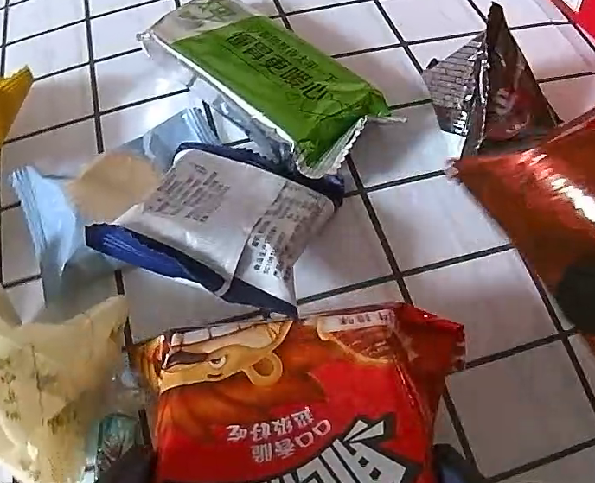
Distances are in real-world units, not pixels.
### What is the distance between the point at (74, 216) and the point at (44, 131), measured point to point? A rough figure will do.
Around 8 centimeters

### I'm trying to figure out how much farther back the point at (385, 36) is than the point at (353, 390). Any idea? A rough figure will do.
Around 15 centimeters

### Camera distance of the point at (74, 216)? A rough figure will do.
Around 22 centimeters

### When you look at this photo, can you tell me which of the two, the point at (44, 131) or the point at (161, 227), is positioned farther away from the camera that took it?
The point at (44, 131)

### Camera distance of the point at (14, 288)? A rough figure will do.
Around 23 centimeters

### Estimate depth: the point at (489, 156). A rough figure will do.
Around 19 centimeters

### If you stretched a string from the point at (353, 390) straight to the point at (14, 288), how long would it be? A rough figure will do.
Around 15 centimeters

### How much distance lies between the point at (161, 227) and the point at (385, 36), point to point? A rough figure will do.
Around 16 centimeters

